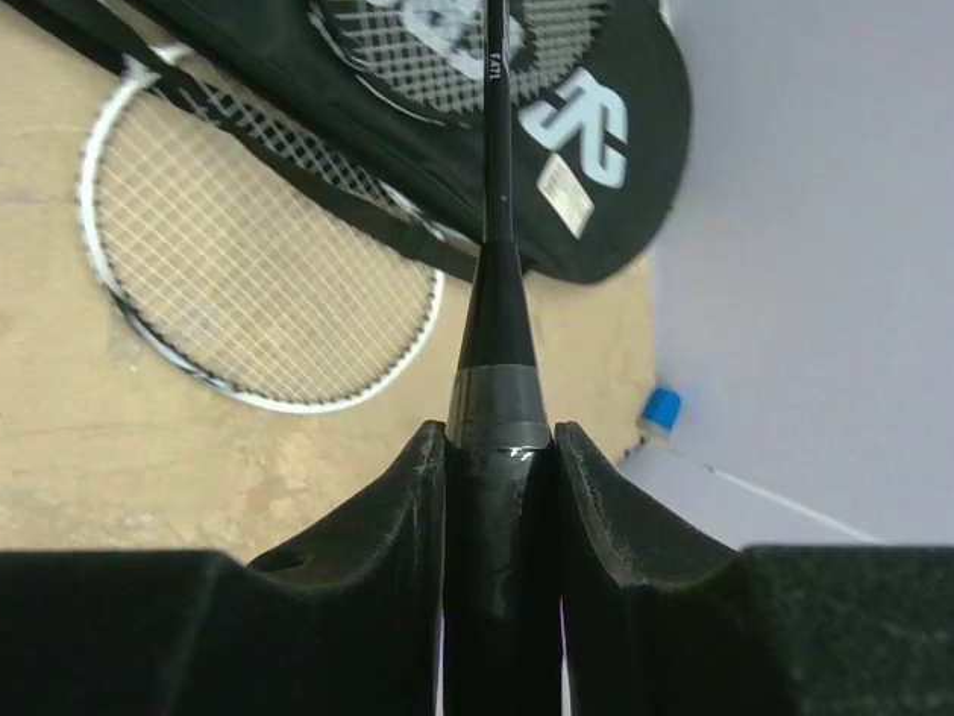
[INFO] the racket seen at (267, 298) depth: 398 millimeters
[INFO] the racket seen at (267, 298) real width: 151 millimeters
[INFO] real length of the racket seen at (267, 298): 236 millimeters
